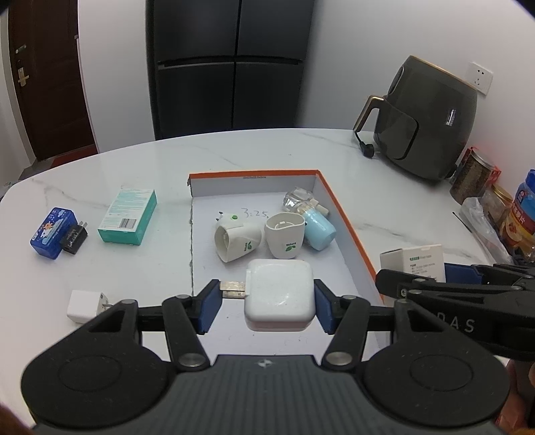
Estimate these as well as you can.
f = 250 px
- The small white cube near (279, 287) or the blue box near (67, 219): which one is farther away from the camera?
= blue box
- Grasp planning: width of the small white cube near (279, 287) (m)? Just the number.
= 0.038
- What depth would a depth sensor at the camera report for the dark air fryer (m)? Just the number.
= 0.457
